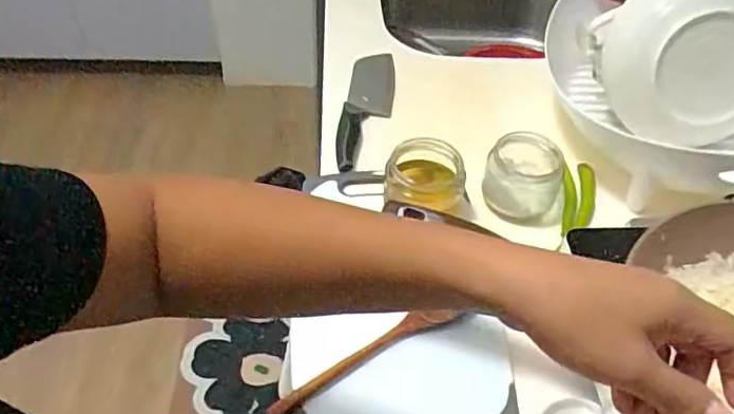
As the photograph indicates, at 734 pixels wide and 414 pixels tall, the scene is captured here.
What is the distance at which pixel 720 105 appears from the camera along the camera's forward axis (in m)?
0.661

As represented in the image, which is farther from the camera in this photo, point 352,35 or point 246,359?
point 246,359

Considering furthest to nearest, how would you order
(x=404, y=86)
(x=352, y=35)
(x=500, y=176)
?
1. (x=352, y=35)
2. (x=404, y=86)
3. (x=500, y=176)

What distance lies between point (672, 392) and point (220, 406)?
4.255 feet

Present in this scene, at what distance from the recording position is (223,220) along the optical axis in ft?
1.089

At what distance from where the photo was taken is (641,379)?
0.878 ft

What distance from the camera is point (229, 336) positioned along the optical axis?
5.001 ft

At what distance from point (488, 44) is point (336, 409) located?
39.15 inches

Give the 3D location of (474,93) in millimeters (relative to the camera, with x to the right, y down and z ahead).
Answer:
(162, -172, 897)

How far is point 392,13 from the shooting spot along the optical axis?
149.8 centimetres

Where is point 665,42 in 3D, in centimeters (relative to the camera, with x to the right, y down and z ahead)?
(32.8, -18.0, 64.3)

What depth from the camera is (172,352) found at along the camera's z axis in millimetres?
1489

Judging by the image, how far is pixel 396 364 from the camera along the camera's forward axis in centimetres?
52.4

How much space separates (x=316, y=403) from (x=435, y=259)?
0.840 feet

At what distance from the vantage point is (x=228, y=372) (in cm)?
147.5

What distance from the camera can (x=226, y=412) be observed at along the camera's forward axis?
1.399m

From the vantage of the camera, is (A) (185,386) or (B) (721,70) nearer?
(B) (721,70)

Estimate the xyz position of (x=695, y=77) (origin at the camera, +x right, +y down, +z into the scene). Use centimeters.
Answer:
(36.6, -14.4, 65.4)

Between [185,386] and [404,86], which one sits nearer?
[404,86]

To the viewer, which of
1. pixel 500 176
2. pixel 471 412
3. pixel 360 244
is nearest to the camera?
pixel 360 244

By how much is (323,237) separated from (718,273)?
40.2 cm

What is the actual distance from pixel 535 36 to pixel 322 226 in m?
1.061

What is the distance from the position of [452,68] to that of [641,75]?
272 mm
